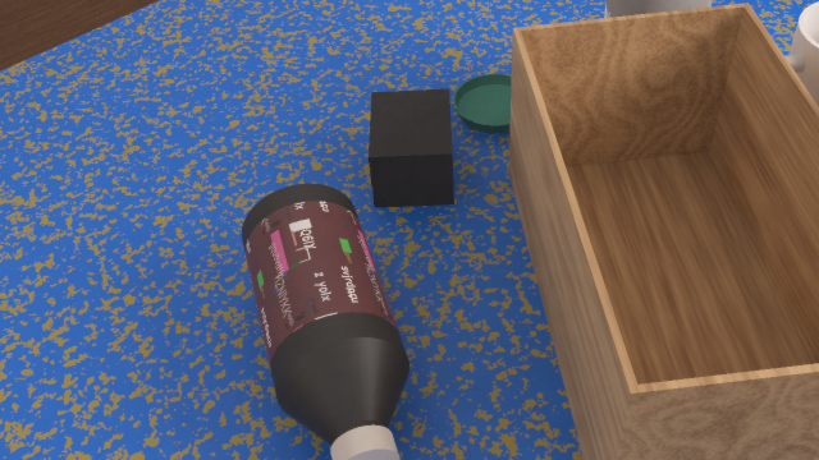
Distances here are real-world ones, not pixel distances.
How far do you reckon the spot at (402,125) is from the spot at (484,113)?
about 0.091 metres
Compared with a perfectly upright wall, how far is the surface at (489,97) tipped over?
about 90°
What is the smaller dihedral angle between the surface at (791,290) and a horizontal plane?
about 90°
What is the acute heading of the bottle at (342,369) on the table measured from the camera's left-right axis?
about 74°
